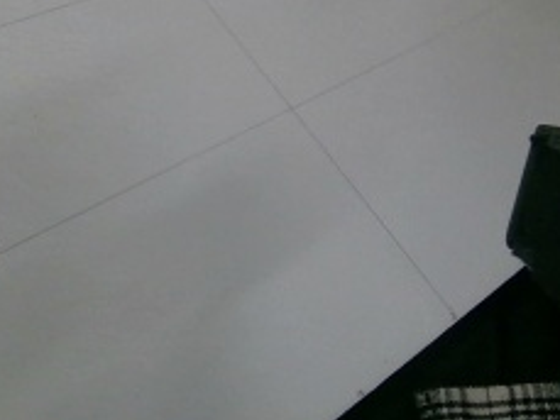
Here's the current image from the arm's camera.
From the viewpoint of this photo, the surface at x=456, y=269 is 0.222 m away.
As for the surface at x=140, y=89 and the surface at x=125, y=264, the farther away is the surface at x=140, y=89.
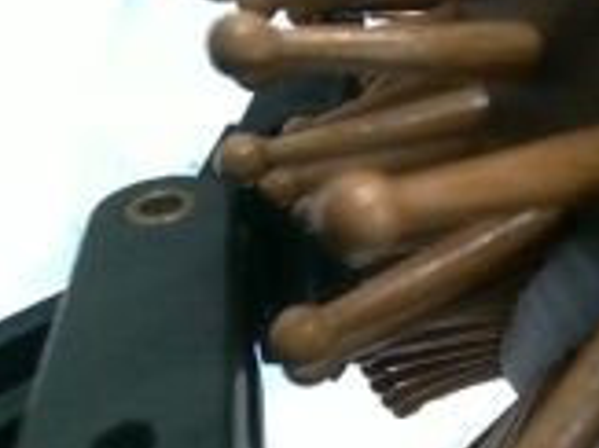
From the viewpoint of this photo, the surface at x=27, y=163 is 0.332 m away.
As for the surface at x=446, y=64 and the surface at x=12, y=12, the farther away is the surface at x=12, y=12.
